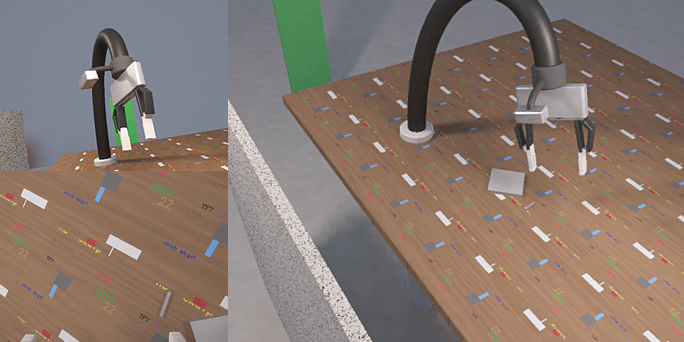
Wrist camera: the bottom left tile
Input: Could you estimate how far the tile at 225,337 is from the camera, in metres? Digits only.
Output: 0.250
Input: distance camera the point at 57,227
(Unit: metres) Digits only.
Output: 0.301
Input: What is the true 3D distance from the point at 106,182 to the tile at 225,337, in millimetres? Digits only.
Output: 228
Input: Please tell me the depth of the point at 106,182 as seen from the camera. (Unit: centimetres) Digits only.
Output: 28.0
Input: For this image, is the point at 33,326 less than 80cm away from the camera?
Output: Yes.
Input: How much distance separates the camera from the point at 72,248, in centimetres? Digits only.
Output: 29.8
